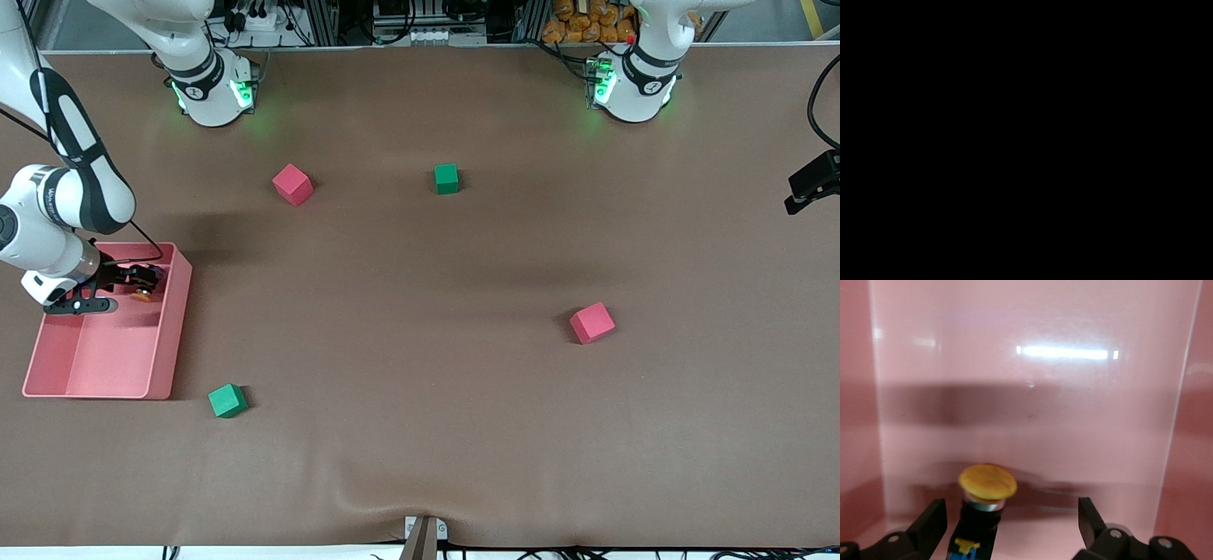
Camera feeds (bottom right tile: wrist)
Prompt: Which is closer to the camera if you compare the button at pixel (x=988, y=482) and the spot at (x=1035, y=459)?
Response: The button at pixel (x=988, y=482)

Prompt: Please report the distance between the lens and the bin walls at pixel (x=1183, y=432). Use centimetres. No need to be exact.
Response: 15 centimetres

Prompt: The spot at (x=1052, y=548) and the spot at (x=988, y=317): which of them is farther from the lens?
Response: The spot at (x=1052, y=548)

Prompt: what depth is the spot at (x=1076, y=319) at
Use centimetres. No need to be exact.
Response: 15 centimetres

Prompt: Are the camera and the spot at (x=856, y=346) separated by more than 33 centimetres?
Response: No

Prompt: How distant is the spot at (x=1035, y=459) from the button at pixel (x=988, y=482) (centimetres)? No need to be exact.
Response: 4 centimetres

